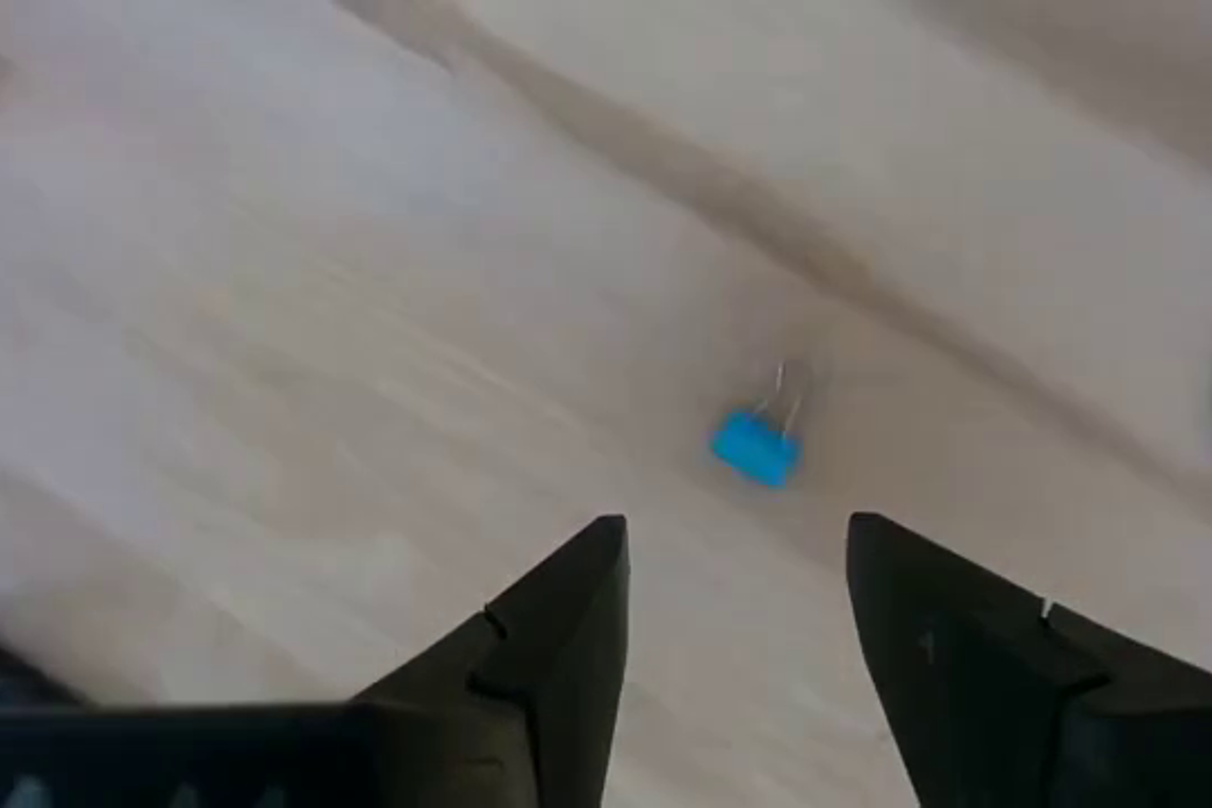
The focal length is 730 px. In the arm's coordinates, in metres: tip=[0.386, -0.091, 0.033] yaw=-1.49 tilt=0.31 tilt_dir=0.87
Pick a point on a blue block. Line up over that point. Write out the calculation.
Blue block: pixel (755, 445)
Spot straight below the gripper: (756, 488)
Gap right in the picture ≈ 0.001 m
Gap up in the picture ≈ 0.008 m
Picture right, in the arm's axes = (cos(yaw), sin(yaw)) = (cos(-1.49), sin(-1.49)) = (0.081, -0.997)
Picture up, in the arm's axes = (-sin(yaw), cos(yaw)) = (0.997, 0.081)
Move = gap right × picture right + gap up × picture up = 0.001 × (0.081, -0.997) + 0.008 × (0.997, 0.081) = (0.008, 0.000) m
New position = tip + move = (0.386, -0.091) + (0.008, 0.000) = (0.394, -0.091) m
Length of the move = √(0.008² + 0.000²) = 0.008 m
Lined up to begin with (within 0.02 m)? 0.008 < 0.02, so yes
